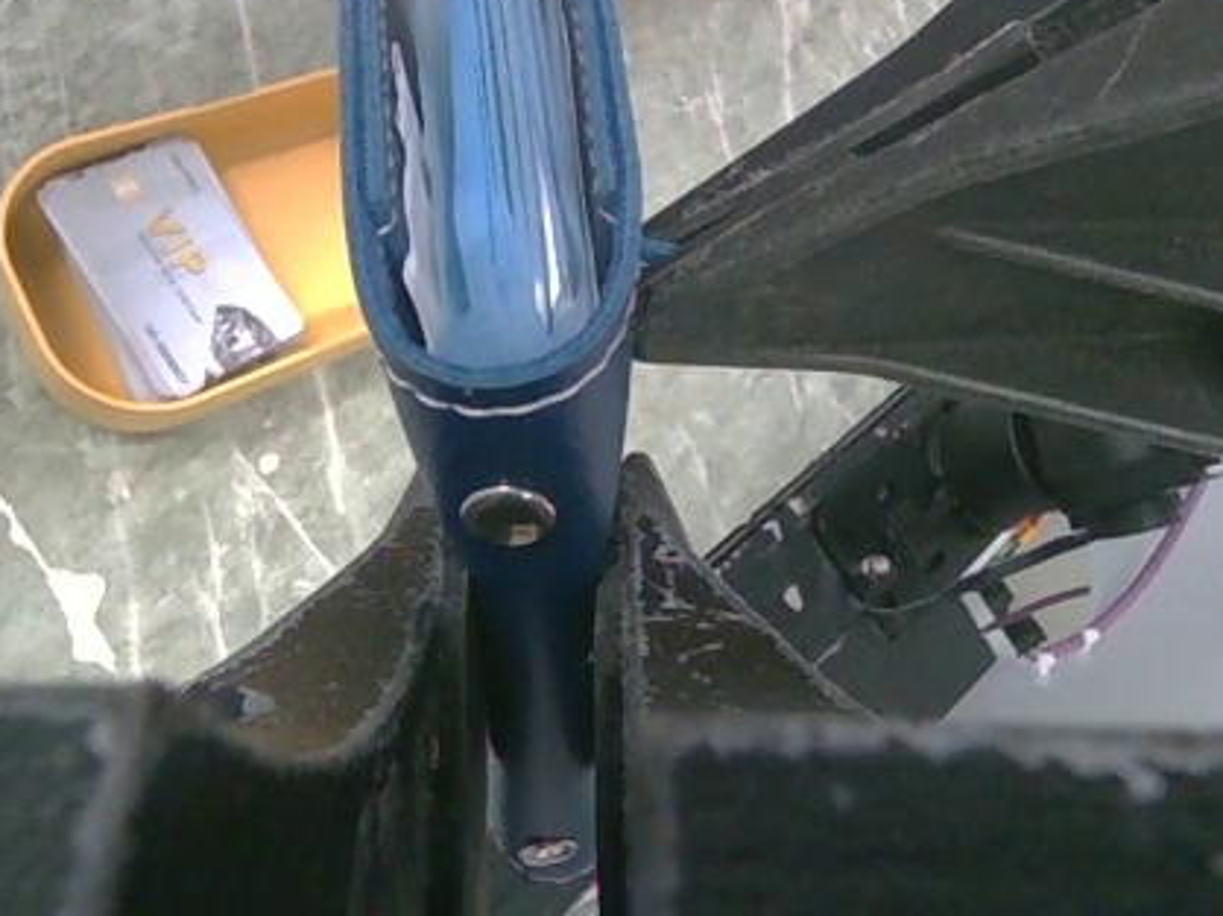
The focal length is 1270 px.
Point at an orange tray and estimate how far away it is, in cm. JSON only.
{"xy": [267, 133], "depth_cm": 49.9}
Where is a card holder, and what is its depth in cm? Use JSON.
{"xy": [493, 174], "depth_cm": 9.5}
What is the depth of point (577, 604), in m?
0.103
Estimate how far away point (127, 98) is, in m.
0.491
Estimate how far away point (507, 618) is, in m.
0.091
